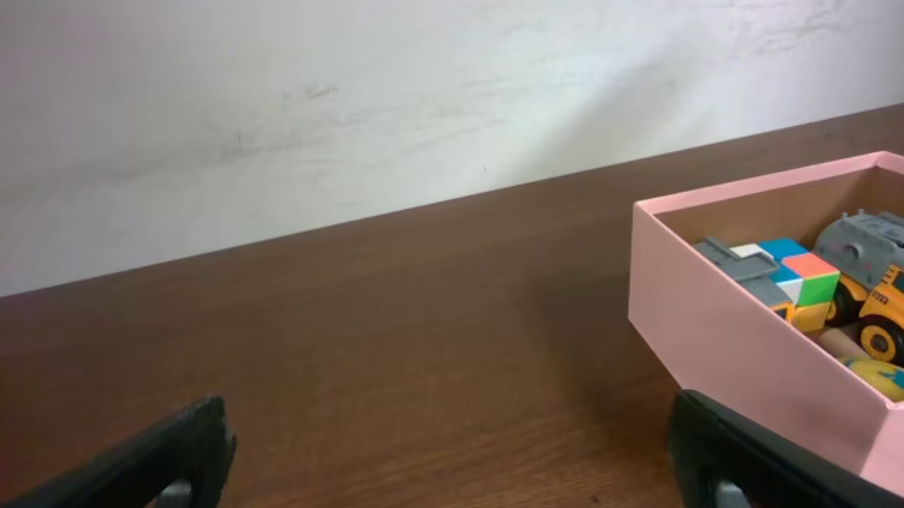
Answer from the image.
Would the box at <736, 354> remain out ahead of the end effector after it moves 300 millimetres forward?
no
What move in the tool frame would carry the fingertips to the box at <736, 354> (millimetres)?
Using the gripper's own axes, the move from the fingertips to the box at <736, 354> is 147 millimetres to the right, 78 millimetres down and 119 millimetres forward.
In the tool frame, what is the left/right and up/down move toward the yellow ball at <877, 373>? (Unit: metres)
Move 0.211 metres to the right and 0.080 metres down.
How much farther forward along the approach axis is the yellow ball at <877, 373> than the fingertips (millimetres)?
Around 106 millimetres forward.
